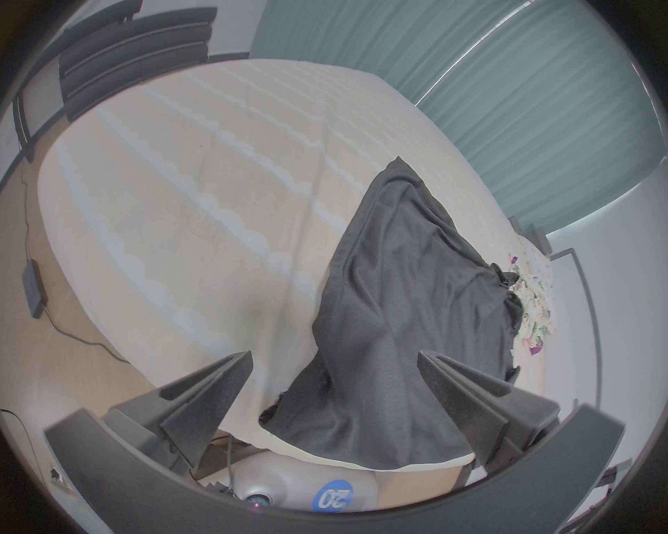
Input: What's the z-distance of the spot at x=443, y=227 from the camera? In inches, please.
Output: 11.0 in, roughly.
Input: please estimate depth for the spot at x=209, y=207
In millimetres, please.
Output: It's about 127 mm away.
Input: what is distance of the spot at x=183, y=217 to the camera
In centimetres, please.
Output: Depth: 11.4 cm.
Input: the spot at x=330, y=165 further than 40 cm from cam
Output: No.
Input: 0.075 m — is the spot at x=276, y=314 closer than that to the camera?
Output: No.
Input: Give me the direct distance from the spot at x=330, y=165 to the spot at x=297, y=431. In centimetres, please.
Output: ~27.4 cm
